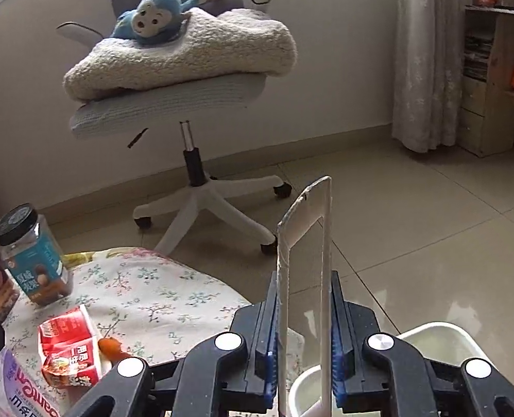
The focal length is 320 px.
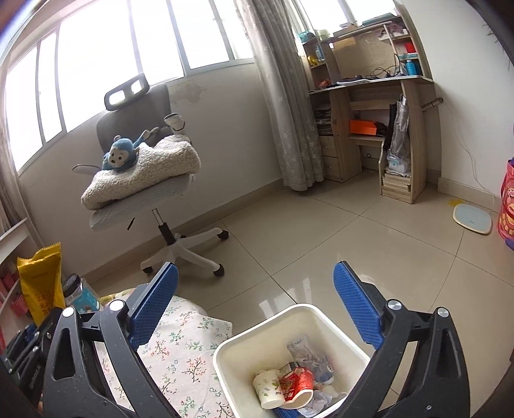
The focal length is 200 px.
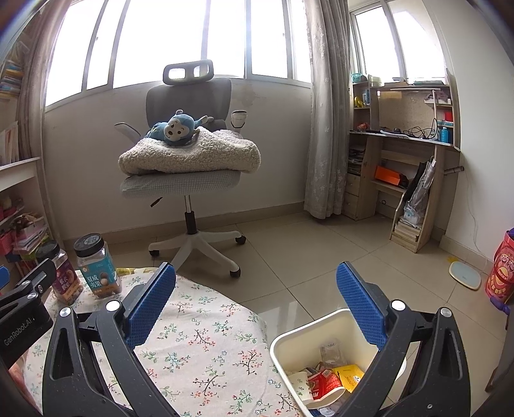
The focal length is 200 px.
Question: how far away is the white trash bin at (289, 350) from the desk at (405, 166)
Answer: About 155.1 centimeters

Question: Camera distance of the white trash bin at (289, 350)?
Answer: About 34.1 centimeters

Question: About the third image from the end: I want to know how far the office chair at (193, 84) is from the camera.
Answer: About 61.5 centimeters

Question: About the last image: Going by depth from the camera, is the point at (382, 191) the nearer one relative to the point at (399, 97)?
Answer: No

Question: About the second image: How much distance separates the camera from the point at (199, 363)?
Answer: About 28.2 centimeters

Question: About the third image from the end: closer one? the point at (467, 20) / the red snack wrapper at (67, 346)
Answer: The red snack wrapper at (67, 346)

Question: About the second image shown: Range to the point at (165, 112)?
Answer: About 89.5 centimeters

